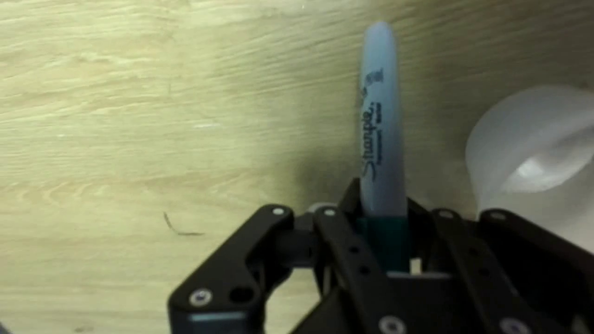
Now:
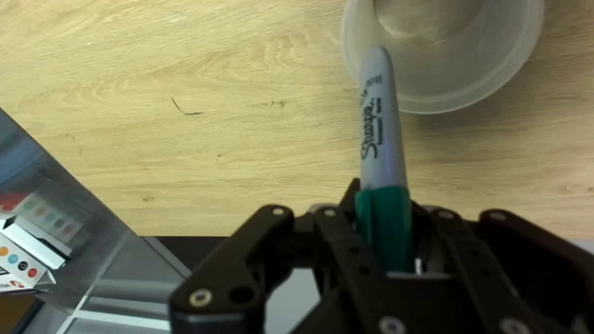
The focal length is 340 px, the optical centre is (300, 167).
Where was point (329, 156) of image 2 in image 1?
hidden
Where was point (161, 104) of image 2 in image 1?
[145, 218]
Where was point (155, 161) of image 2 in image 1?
[111, 284]
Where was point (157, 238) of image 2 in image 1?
out of view
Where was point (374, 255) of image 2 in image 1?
on the gripper
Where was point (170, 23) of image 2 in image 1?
[193, 128]
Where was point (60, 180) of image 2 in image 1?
out of view
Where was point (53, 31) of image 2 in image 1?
[7, 114]
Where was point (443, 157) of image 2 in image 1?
hidden
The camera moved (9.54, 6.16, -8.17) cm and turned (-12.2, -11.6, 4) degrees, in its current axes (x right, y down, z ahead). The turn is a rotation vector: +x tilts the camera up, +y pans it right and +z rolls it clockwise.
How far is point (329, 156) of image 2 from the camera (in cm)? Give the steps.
In image 1: hidden, so can't triangulate
Depth ~ 41.0 cm
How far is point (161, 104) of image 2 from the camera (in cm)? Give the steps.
In image 1: (145, 218)
Lens distortion: small
With the camera's turn undone = (145, 218) rotated by (12.2, 11.6, -4) degrees = (225, 152)
Shift in x = 225 - 161 = 64 px
Pixels from centre = 225 - 300 = -75 px
Depth = (focal length * move right - pixels from centre * move ahead) / shift = (340 * 9.54 - (-75) * (-8.17)) / 64 = (3243.6 - 612.75) / 64 = 2630.85 / 64 = 41.1 cm
